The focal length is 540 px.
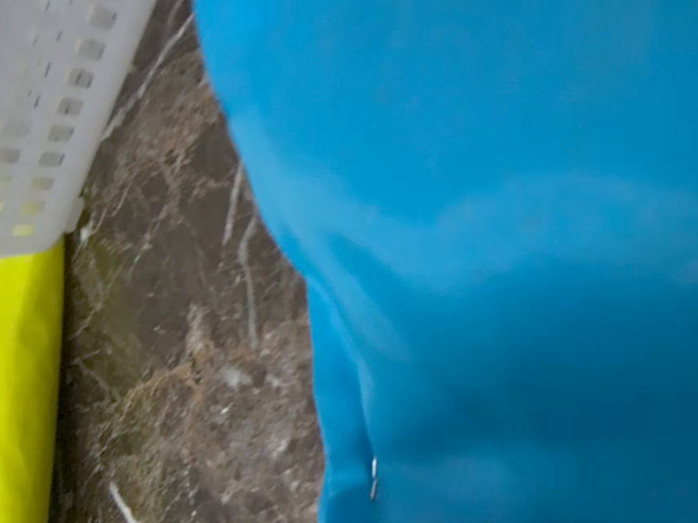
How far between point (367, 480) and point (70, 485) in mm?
201

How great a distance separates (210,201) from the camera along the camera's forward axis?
0.195 m

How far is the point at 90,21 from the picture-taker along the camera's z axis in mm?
203

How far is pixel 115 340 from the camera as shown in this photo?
0.239 meters

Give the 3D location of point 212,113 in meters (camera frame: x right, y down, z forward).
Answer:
(-0.043, -0.044, 0.197)

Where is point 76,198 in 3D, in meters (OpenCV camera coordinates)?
(-0.106, -0.021, 0.243)

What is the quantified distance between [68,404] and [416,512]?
214 mm

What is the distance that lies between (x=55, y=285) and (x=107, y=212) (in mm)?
45

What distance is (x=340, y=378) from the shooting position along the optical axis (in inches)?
5.21

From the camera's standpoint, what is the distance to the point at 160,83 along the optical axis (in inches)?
8.76

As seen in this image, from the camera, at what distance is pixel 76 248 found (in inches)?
10.68

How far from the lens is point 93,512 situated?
0.812 feet

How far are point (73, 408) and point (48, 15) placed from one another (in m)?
0.156

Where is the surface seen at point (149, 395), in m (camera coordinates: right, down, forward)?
(-0.074, 0.049, 0.218)

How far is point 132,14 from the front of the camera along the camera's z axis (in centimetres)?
21.2

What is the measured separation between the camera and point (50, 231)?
24.3 centimetres

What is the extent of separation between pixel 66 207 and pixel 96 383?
0.069 m
